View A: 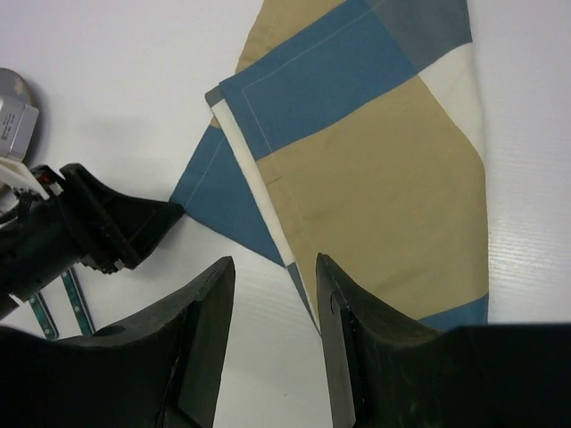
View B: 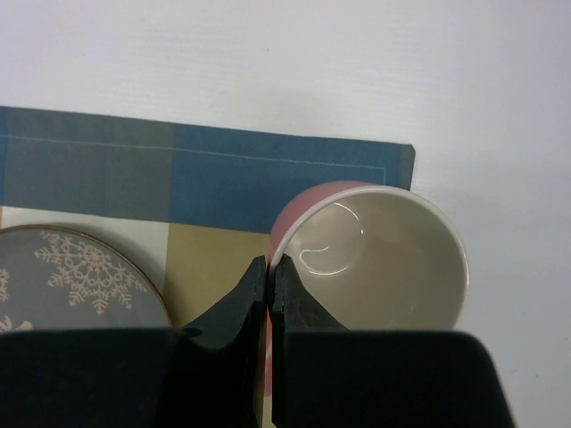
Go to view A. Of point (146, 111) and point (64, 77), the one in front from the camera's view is point (146, 111).
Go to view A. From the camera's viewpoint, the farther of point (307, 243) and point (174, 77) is point (174, 77).
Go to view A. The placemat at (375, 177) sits 32 centimetres from the camera.
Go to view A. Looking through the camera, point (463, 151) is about 30 centimetres away.
